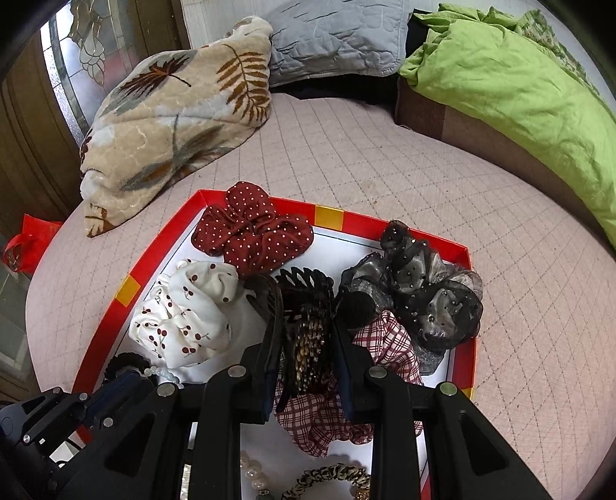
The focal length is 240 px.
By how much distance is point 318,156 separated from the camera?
0.973ft

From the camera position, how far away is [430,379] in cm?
12.9

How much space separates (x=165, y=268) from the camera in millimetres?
196

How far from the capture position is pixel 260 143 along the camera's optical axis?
33.2 cm

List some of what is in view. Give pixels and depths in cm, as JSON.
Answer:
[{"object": "plaid scrunchie", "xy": [381, 346], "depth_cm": 10.3}, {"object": "grey organza scrunchie", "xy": [431, 292], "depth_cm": 11.5}]

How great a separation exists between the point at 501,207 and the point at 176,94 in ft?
1.516

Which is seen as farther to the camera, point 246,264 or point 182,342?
point 246,264

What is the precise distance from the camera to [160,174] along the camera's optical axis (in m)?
0.256

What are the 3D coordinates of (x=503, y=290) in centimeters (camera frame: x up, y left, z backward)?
(-2.3, -19.1, -16.7)

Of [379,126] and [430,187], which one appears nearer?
[430,187]

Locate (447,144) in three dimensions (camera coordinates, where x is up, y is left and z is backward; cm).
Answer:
(22.5, -26.6, -33.7)

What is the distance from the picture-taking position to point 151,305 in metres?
0.140

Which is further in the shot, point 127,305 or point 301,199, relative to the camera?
point 301,199

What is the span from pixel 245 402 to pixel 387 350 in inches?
2.71

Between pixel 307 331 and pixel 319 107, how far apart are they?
44.0 cm

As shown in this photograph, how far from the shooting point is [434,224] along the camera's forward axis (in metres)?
0.217

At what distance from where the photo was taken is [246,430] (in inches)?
4.63

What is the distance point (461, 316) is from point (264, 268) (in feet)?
0.440
